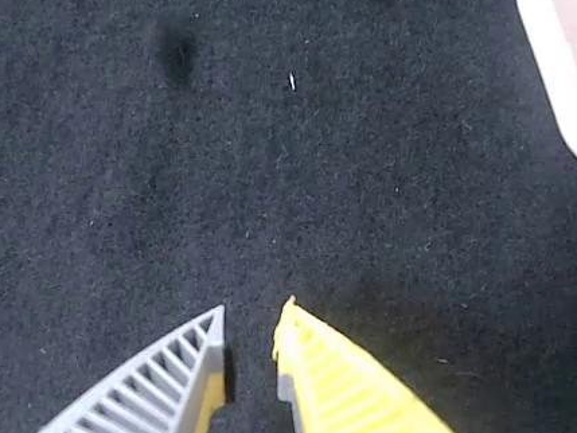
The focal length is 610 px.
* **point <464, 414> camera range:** 14.2cm
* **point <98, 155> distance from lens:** 17.4cm
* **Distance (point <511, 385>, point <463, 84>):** 7.8cm
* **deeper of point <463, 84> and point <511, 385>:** point <463, 84>
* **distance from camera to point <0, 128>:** 18.1cm
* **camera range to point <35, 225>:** 17.0cm
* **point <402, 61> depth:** 17.0cm
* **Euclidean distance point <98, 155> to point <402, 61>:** 8.9cm
